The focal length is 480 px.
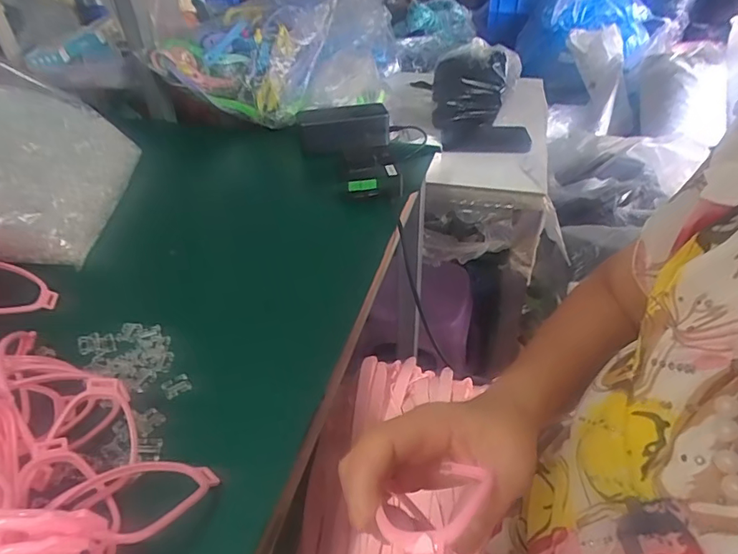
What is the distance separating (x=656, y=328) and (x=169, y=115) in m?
0.81

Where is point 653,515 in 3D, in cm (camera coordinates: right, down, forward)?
(13.6, 11.4, 22.7)

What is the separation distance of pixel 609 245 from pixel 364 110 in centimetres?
57.3

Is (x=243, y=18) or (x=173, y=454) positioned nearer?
(x=173, y=454)

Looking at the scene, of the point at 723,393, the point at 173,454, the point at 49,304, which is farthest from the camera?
the point at 49,304

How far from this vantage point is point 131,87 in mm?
815

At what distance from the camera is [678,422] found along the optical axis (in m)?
0.23

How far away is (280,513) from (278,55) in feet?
2.20

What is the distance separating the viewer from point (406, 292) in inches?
36.27

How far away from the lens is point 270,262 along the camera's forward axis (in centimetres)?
80.0

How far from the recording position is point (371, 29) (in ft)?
3.54

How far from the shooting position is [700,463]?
0.679ft

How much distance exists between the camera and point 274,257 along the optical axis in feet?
2.60

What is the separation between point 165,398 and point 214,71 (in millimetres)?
582

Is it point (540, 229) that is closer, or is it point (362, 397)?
point (362, 397)

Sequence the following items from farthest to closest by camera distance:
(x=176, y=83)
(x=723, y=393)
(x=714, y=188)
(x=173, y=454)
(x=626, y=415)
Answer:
(x=176, y=83) → (x=173, y=454) → (x=626, y=415) → (x=714, y=188) → (x=723, y=393)

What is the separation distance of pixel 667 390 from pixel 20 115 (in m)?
0.81

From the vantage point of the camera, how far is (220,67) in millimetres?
765

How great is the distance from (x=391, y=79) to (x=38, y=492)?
1.09 metres

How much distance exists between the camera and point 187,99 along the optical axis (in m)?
0.80

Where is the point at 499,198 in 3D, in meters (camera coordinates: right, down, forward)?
(0.210, -0.127, 0.774)

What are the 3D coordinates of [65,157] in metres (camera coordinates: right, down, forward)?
(-0.377, -0.148, 0.609)

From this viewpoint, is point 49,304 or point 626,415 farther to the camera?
point 49,304
